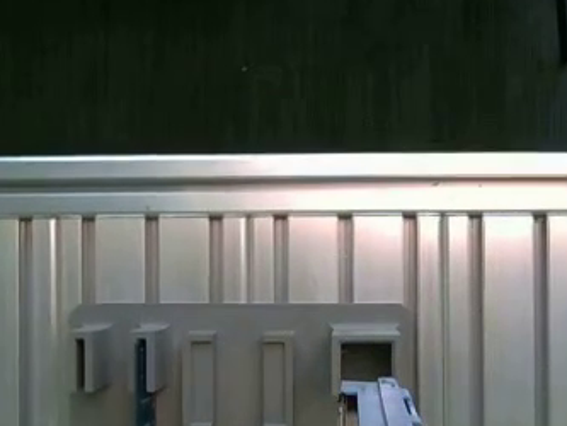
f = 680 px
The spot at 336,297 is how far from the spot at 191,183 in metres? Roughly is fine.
Around 0.11 meters.
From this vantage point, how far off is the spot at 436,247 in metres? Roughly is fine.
Looks like 0.40 meters.
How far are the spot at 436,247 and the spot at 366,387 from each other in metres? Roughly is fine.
That's roughly 0.18 meters.
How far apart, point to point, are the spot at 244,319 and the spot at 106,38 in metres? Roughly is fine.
Close to 1.01 meters.
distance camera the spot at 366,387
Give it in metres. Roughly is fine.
Roughly 0.24 meters.
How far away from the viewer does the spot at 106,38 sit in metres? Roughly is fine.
The depth is 1.29 meters.
